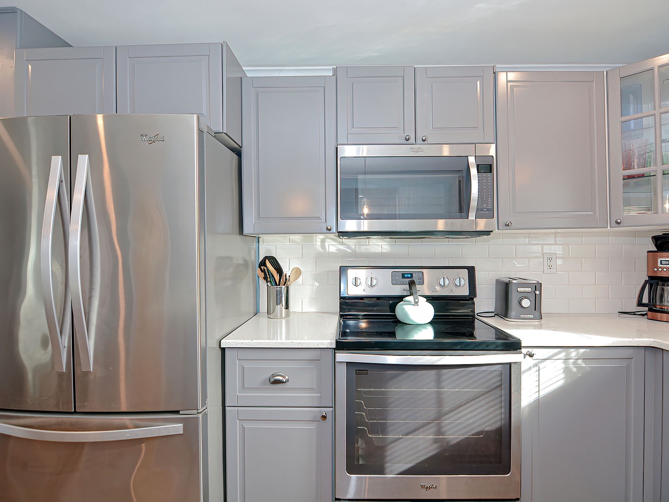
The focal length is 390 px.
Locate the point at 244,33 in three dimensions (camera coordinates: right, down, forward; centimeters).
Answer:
(-47, -113, 202)

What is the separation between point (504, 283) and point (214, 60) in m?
1.87

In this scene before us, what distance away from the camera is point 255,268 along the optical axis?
2.37 meters

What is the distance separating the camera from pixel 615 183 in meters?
1.95

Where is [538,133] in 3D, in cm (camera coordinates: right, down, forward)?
(105, -61, 198)

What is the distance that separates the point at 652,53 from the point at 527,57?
2.31 feet

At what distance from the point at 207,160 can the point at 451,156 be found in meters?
1.20

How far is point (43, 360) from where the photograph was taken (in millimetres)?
1579

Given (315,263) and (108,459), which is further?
(315,263)

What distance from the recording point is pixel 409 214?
1.99 m

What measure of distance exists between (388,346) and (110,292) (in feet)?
3.77

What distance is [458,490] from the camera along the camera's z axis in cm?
167

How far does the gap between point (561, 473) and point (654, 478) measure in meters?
0.39

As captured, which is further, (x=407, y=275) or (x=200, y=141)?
(x=407, y=275)

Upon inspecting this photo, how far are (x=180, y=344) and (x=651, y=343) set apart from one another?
198cm

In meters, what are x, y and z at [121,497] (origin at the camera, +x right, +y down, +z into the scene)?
(-0.85, 0.99, 1.58)

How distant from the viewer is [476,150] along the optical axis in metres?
1.98

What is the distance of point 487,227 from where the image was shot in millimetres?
1990

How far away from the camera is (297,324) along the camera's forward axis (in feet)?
6.69

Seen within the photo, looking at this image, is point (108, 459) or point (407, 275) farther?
point (407, 275)

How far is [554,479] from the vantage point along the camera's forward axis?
1.70m
